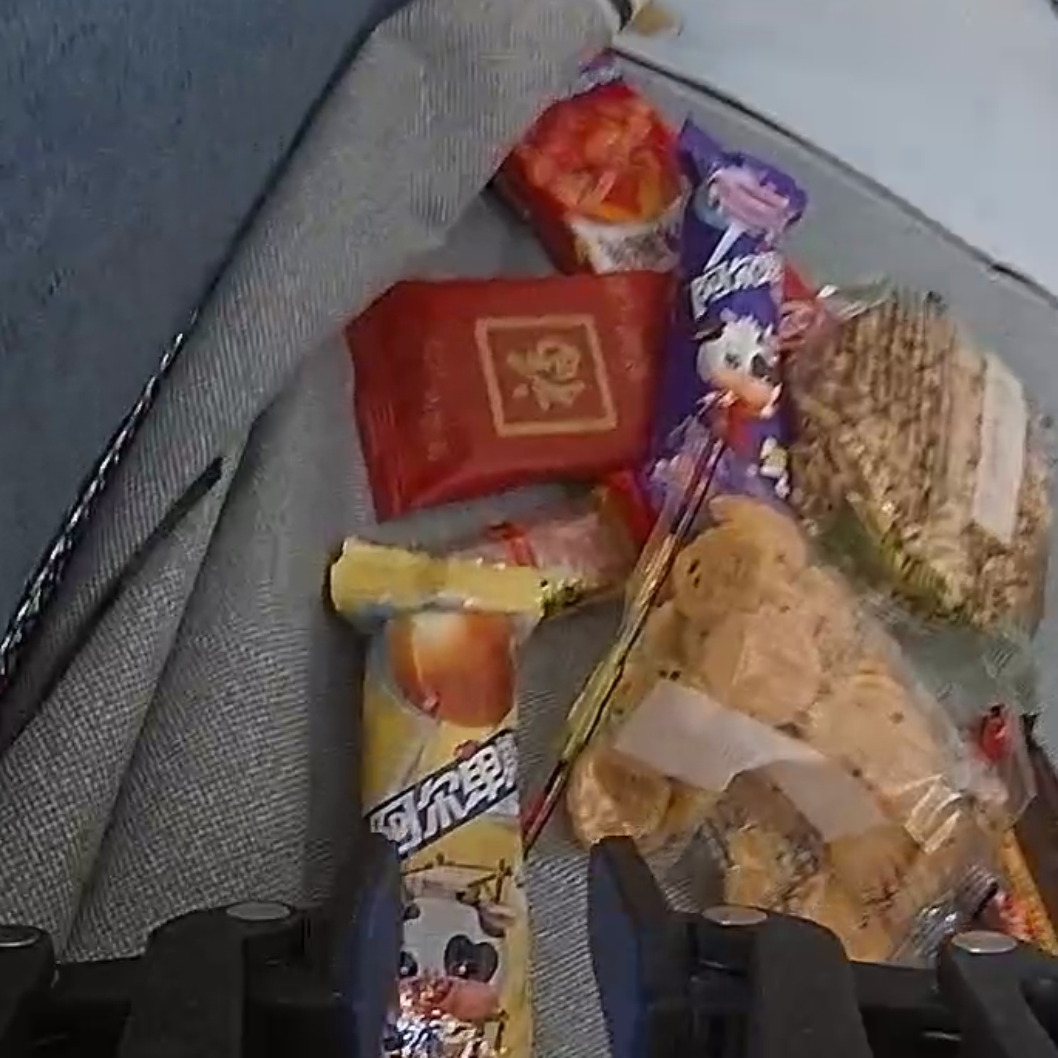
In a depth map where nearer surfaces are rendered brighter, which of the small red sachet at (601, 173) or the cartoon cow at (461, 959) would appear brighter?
The cartoon cow
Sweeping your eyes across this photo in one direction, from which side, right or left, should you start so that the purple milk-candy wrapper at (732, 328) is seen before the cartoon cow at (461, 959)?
Right
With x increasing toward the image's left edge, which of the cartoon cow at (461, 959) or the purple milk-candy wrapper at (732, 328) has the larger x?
The cartoon cow
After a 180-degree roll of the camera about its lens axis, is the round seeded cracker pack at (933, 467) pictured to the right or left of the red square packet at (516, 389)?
Left
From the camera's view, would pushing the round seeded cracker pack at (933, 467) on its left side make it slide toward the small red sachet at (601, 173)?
No
